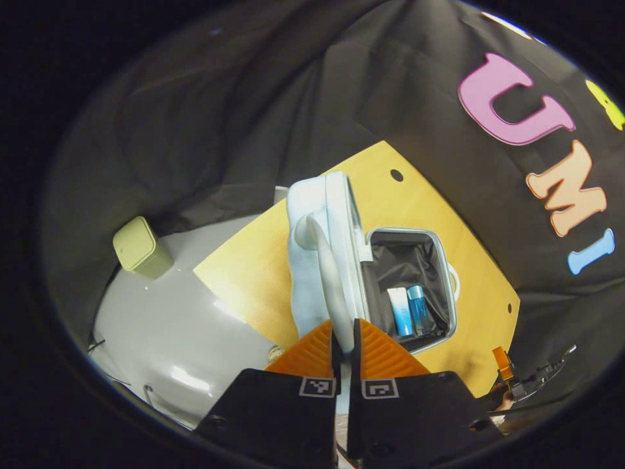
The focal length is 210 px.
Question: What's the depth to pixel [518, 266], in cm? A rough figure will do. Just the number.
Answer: 55

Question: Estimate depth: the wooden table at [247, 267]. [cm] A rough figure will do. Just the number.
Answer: 36

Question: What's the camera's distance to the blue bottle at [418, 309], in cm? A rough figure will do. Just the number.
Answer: 40

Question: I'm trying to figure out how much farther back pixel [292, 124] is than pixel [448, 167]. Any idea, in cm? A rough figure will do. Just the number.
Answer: 26

